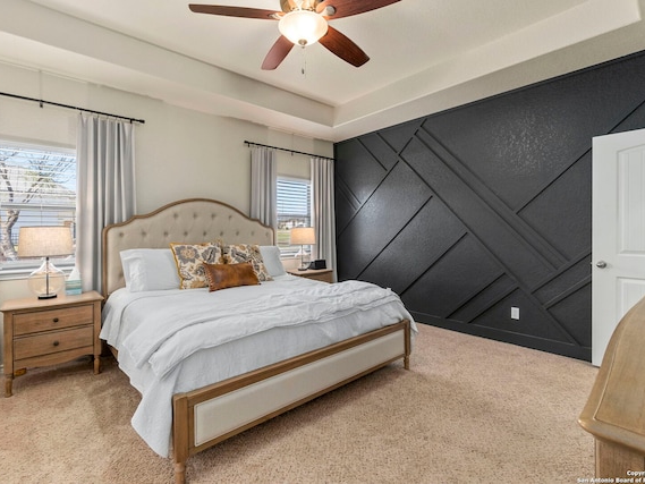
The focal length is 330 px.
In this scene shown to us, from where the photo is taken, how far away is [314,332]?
87.8 inches

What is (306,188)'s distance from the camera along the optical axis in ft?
17.3

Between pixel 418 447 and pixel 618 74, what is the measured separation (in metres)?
3.53

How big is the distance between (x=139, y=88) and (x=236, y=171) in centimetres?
139

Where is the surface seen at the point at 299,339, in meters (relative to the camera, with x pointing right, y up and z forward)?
(-0.15, -0.63, 2.14)

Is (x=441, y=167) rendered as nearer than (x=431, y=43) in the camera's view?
No

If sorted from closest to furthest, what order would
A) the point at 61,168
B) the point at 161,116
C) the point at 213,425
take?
the point at 213,425 → the point at 61,168 → the point at 161,116

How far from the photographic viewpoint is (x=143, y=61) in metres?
3.01

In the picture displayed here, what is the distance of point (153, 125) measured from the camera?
11.9ft

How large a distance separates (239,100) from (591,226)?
3.73 meters

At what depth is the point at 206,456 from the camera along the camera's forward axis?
71.7 inches

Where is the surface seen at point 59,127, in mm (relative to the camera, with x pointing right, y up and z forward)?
(-2479, 1078, 3055)

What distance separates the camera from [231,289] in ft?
9.92

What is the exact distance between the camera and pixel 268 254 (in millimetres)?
3965

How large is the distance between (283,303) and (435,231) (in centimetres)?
269

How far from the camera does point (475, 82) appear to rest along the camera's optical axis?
3433 mm

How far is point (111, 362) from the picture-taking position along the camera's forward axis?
3.08 meters

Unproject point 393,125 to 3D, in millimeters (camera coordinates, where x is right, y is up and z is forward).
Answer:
(988, 1626, 4677)

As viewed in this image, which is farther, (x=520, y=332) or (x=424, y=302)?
(x=424, y=302)

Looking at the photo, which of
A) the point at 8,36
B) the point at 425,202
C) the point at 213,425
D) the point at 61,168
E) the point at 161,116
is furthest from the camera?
the point at 425,202

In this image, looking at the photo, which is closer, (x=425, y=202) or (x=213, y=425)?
(x=213, y=425)

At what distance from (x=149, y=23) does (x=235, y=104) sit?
3.78ft

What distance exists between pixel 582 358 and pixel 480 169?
215 cm
